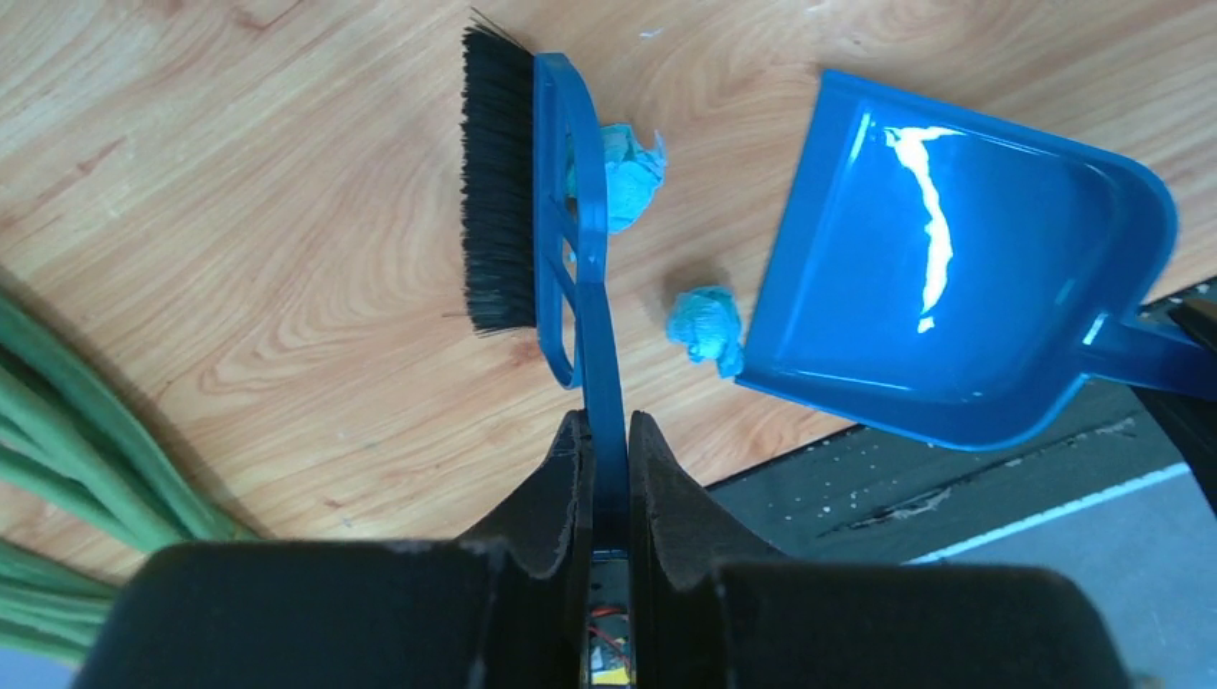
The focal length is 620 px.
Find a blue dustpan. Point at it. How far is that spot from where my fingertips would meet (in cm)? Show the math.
Where the fingertips would meet: at (613, 423), depth ≈ 14.9 cm
Blue dustpan: at (973, 244), depth ≈ 22.0 cm
Forward = object depth - fingertip depth = 22.0 - 14.9 = 7.1 cm
Right of the fingertips ≈ 12.8 cm
Down from the fingertips ≈ -5.5 cm
Total distance = √(forward² + right² + down²) = √(7.1² + 12.8² + (-5.5)²) = 15.6 cm
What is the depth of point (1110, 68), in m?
0.208
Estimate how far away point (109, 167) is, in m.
0.198
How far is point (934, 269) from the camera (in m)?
0.228
